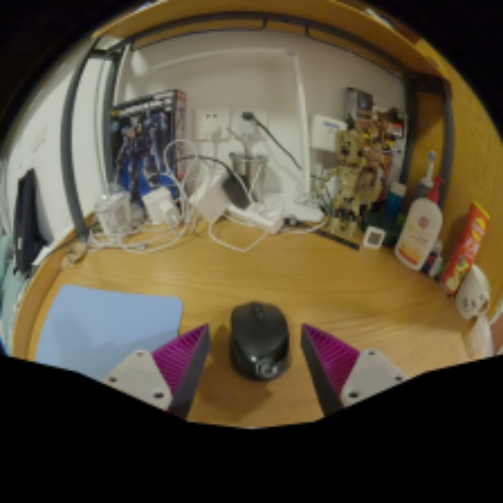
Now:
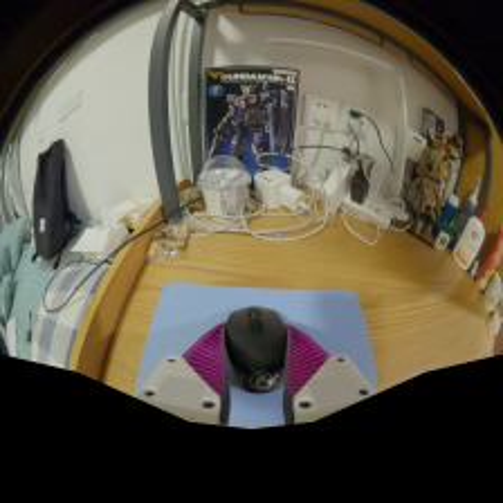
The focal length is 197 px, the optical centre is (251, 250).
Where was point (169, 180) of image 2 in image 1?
[75, 208]
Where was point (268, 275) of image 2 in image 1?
[118, 281]
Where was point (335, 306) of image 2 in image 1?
[155, 311]
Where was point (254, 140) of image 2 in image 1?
[144, 164]
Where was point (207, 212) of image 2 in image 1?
[104, 232]
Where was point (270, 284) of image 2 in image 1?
[115, 288]
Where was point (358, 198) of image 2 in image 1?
[237, 203]
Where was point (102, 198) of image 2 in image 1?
[59, 222]
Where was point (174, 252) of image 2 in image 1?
[72, 263]
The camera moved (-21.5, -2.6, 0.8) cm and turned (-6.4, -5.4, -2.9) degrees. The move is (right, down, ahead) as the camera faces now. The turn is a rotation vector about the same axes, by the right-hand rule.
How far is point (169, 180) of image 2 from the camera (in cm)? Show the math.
Same point in image 1: (75, 208)
Lens distortion: too large to triangulate
Estimated depth ≈ 29.6 cm
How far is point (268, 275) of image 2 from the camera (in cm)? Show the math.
Same point in image 1: (118, 281)
Lens distortion: too large to triangulate
Estimated depth ≈ 27.5 cm
